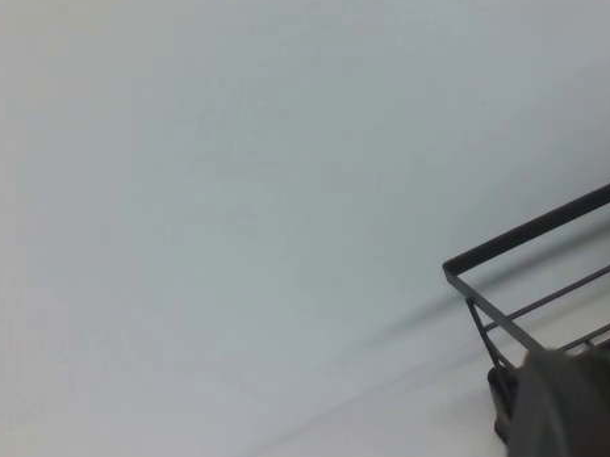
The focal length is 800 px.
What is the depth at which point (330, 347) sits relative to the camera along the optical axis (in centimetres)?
58.0

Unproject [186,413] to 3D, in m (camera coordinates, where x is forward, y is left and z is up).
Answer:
(0.570, 0.085, -0.132)

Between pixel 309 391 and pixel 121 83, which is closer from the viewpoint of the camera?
pixel 121 83

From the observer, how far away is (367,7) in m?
0.493

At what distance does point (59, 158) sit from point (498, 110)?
0.288m

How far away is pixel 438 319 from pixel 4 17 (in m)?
0.359

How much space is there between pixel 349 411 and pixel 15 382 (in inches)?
9.63

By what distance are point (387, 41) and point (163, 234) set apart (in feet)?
0.617

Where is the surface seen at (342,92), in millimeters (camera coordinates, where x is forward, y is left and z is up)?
(508, -24, 87)

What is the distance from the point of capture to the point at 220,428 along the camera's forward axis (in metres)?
0.584

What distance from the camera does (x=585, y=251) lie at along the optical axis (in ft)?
2.014

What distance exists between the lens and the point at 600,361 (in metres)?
0.108

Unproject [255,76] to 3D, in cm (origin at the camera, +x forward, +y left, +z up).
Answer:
(49.0, 3.0, 9.4)

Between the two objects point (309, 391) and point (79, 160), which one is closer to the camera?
point (79, 160)

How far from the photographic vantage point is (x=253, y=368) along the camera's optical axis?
22.44 inches

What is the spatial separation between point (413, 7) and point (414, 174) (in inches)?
4.34

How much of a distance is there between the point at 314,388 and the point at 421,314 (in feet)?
0.313

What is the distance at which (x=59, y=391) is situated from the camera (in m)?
0.537

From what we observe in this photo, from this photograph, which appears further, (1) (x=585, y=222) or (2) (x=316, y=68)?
(1) (x=585, y=222)

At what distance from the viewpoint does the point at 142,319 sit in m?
0.532

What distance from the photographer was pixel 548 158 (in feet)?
1.858
